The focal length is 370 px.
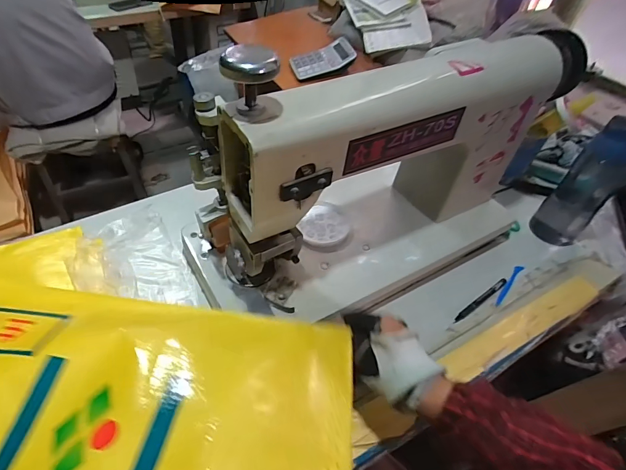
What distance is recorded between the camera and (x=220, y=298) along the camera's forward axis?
488 millimetres

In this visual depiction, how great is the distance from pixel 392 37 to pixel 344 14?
0.21 meters

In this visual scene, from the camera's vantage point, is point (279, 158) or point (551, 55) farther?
point (551, 55)

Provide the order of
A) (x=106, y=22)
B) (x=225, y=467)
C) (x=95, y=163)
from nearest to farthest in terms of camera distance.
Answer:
(x=225, y=467)
(x=106, y=22)
(x=95, y=163)

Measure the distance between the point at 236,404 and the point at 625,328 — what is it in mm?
696

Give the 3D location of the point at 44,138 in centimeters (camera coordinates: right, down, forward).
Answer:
(-88.2, -31.7, 113.7)

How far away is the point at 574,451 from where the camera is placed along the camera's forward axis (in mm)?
317

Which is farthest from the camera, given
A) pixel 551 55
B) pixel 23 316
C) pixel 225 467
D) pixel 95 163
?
pixel 95 163

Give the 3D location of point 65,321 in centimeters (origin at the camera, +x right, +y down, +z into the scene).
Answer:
(-26.8, 9.3, 37.6)

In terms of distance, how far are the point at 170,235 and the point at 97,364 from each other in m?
0.31

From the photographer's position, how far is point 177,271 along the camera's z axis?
564 mm

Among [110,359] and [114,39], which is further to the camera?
[114,39]

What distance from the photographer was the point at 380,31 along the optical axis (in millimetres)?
1070

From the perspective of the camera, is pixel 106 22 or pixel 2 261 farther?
pixel 106 22

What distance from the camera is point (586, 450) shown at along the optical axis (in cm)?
32.7

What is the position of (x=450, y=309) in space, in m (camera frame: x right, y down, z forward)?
(0.198, 0.110, 0.575)

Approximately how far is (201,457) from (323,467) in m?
0.10

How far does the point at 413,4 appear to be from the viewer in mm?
1117

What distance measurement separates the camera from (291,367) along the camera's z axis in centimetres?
36.2

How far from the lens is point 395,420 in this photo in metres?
0.45

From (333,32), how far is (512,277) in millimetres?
929

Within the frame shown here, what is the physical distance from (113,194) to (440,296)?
1266 mm

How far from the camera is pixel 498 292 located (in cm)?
61.3
